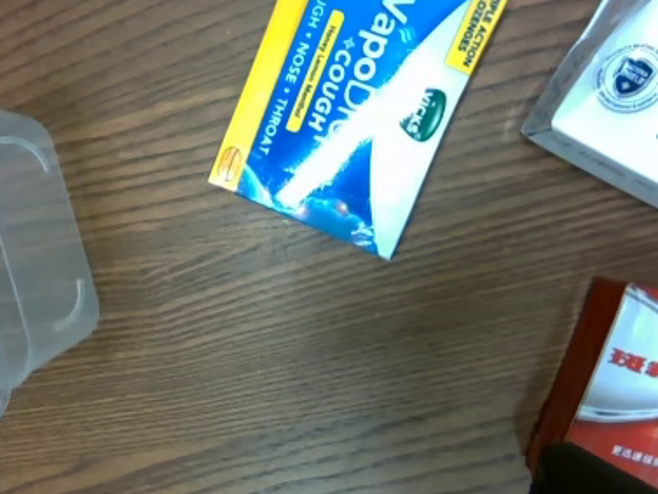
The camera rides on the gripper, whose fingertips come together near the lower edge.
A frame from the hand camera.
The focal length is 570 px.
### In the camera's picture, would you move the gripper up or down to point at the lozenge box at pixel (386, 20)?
Up

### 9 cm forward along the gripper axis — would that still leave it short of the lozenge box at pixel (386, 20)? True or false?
True

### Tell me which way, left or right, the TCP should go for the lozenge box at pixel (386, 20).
Right

